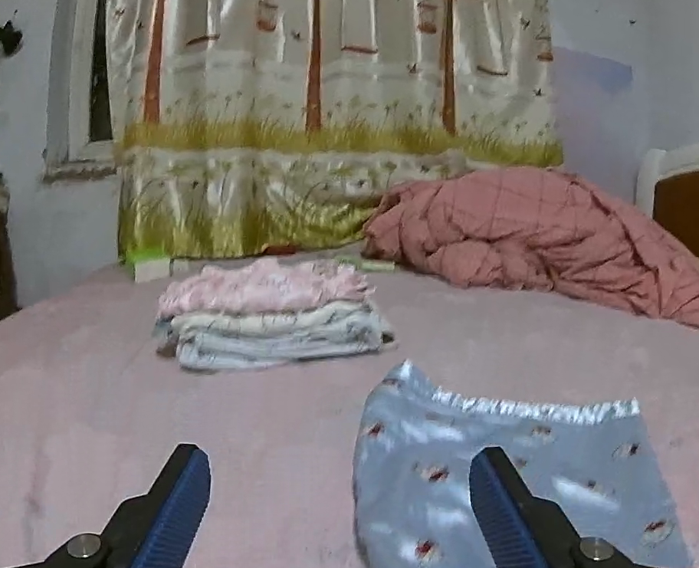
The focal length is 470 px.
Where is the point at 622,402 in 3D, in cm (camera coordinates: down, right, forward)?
(13.9, 34.0, 49.8)

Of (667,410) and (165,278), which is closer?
(667,410)

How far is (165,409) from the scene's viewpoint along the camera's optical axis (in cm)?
47.7

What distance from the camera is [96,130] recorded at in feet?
4.882

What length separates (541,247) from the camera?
113.3 centimetres

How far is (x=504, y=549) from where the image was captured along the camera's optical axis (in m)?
0.083

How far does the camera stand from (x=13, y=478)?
0.312 meters

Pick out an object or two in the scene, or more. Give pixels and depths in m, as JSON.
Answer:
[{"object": "pink bed sheet", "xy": [32, 470], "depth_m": 0.330}, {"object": "bunched pink quilt", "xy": [538, 240], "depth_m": 1.128}]

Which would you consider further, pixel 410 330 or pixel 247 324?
pixel 410 330

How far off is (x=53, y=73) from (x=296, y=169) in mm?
968

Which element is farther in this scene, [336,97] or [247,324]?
[336,97]

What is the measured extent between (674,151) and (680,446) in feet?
4.899

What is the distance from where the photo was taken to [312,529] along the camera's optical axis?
0.307 metres

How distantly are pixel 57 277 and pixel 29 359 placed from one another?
980 millimetres

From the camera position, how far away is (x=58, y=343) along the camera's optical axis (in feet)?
2.131

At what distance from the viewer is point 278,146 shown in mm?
1386

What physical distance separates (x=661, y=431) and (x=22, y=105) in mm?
1887

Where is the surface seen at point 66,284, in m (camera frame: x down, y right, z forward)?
(-0.017, -0.969, 1.407)
